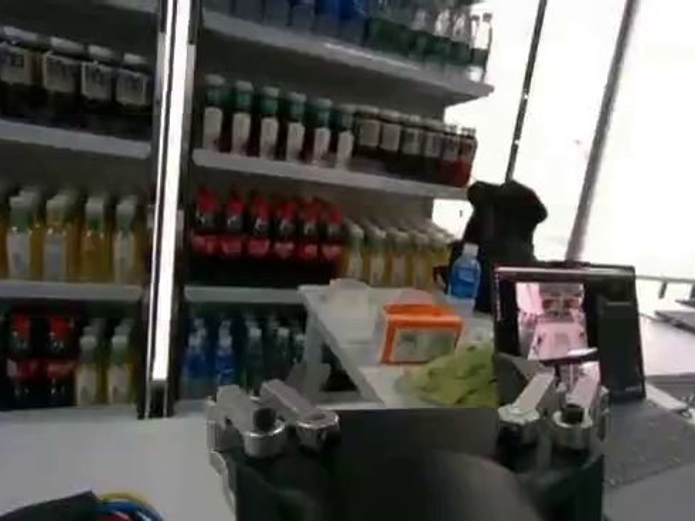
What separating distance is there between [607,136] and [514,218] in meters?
1.425

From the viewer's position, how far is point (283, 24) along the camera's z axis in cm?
128.9

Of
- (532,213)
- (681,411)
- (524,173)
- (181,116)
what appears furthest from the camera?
(524,173)

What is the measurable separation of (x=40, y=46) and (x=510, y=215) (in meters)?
1.226

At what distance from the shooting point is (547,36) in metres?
2.097

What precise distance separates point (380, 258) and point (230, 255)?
0.445m

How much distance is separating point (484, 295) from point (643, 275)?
6.431 ft

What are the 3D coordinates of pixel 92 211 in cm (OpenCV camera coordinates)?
(-61.7, -11.8, 120.1)

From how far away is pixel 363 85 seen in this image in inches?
60.84

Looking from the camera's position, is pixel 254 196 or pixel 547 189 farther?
pixel 547 189

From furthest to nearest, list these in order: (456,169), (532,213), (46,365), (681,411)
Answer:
(456,169) → (532,213) → (46,365) → (681,411)

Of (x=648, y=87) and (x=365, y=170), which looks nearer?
(x=365, y=170)

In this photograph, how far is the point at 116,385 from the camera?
1.289m

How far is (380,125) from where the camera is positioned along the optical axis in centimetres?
139.5

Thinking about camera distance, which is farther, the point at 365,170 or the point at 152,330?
the point at 365,170

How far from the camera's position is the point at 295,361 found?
1.441 metres

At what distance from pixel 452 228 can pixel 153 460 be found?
1.509 metres

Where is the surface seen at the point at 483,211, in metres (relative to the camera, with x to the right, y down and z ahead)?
(0.372, -0.133, 1.253)

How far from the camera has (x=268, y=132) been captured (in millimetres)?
1303

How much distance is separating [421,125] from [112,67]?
2.736 feet

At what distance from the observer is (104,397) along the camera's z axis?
1.292 meters

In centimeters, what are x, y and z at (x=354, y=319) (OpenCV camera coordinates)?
(1.8, 13.0, 103.8)

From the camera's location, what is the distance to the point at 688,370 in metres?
1.007
